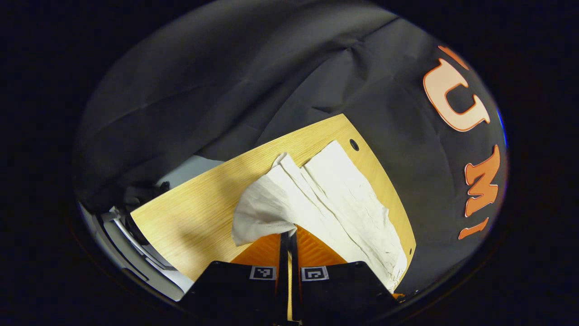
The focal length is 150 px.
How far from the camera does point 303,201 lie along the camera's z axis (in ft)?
0.874

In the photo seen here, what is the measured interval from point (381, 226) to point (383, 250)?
100 mm

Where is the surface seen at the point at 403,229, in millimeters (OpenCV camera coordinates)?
(551, 352, 471)

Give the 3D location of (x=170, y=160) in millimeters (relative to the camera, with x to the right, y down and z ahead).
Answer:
(-582, -31, 535)

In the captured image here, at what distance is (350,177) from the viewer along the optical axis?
38.0 cm

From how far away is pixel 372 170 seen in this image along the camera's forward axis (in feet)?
1.646

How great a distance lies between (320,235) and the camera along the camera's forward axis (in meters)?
0.251

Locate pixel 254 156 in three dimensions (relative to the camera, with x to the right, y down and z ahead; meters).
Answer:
(-0.062, -0.019, 0.255)

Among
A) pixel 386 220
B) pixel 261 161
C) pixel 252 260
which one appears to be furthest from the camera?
pixel 386 220

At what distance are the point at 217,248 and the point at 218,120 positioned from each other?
21.55 inches

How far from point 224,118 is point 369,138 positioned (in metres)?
0.664

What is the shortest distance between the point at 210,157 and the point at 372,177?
2.991 ft

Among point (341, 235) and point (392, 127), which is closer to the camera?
point (341, 235)

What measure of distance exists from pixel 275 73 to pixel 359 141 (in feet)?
1.510

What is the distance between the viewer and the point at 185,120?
40.0 cm

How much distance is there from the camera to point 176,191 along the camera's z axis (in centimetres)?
15.4

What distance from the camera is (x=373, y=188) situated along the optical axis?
1.443 ft

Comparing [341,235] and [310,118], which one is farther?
[310,118]

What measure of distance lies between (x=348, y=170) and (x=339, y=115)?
1.109 feet

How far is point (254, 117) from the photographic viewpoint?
24.34 inches

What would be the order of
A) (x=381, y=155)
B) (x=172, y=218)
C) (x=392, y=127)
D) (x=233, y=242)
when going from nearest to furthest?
1. (x=172, y=218)
2. (x=233, y=242)
3. (x=392, y=127)
4. (x=381, y=155)

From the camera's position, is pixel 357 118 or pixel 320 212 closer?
pixel 320 212

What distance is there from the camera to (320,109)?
545 millimetres
